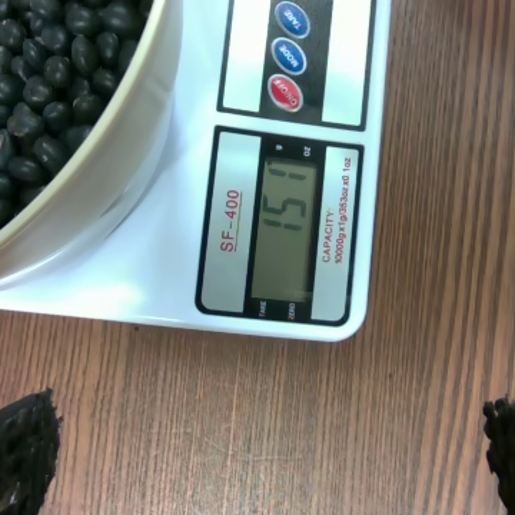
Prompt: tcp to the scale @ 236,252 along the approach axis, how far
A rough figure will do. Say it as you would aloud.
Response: eight centimetres

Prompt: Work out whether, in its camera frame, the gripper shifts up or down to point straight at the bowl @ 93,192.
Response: up

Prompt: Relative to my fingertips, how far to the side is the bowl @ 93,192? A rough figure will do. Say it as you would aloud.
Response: four centimetres to the left

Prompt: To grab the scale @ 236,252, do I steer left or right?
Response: left

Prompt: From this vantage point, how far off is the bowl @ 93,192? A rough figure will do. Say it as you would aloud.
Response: ten centimetres

